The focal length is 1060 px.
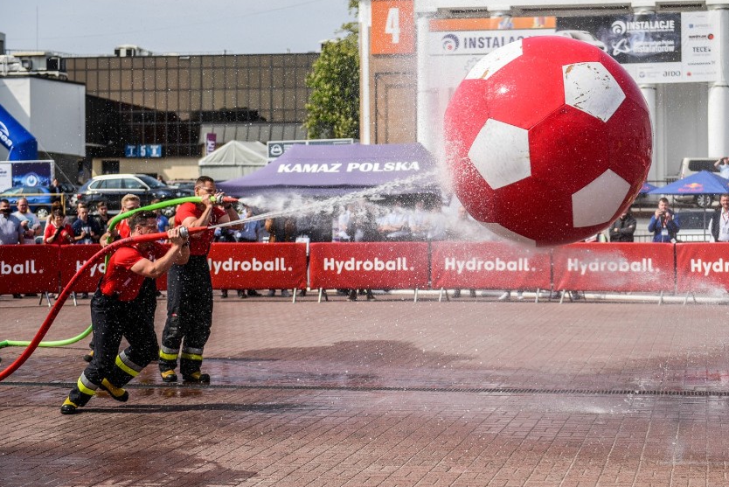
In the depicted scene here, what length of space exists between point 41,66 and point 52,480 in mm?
60444

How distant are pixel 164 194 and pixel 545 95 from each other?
98.9 ft

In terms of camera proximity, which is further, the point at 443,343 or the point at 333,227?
the point at 333,227

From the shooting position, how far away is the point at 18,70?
1983 inches

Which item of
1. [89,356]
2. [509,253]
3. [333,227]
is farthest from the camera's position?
[333,227]

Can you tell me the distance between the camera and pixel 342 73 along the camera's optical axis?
49139mm

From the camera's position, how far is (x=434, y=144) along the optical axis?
7.92 meters

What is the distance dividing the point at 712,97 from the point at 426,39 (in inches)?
774

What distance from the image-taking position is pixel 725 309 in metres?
15.3

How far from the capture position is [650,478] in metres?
5.61

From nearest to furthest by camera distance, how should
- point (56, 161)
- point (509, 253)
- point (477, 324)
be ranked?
1. point (477, 324)
2. point (509, 253)
3. point (56, 161)

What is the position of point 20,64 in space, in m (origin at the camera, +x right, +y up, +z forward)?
(-16.88, 8.79, 51.84)

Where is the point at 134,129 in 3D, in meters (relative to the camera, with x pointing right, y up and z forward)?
(-15.69, 7.74, 71.96)

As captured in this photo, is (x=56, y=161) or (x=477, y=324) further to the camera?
(x=56, y=161)

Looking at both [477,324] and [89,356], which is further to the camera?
[477,324]

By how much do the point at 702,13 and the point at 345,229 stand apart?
1841 cm

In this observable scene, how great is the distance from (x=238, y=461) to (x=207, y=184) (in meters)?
3.36

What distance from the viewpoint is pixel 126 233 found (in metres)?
9.35

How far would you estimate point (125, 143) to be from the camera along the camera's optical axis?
7084cm

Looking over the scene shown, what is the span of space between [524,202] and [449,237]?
11.9 m

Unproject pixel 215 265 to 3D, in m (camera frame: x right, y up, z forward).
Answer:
(-2.54, -0.37, 17.97)

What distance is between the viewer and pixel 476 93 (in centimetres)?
616
